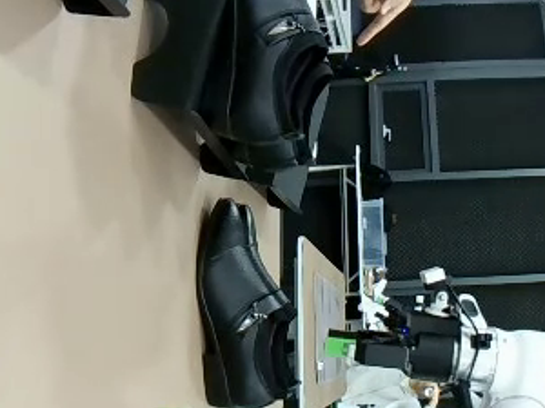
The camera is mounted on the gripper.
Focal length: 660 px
ok so the surface at x=206, y=300 and the surface at x=338, y=314, which one is further away from the camera in this shot
surface at x=338, y=314
What is the distance between the camera and the surface at x=148, y=46? I need it in cm. Just the number.
67.5
the depth at the surface at x=209, y=171? I need it in cm. Just the number.
87.1
How far does the camera sit from the surface at x=342, y=223? I need it in cm. Just the number.
485.3
